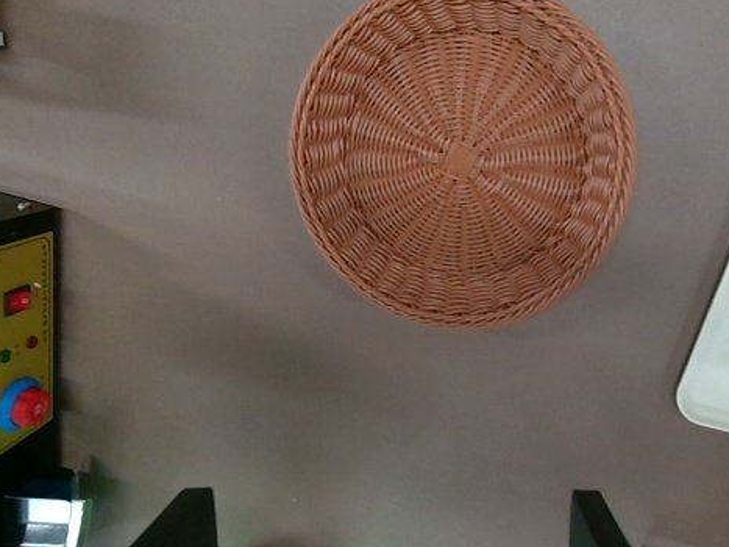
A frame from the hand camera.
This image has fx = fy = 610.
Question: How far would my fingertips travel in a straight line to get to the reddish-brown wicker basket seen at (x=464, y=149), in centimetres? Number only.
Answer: 43.0

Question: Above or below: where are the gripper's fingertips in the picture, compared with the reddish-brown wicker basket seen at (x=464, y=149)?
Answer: below

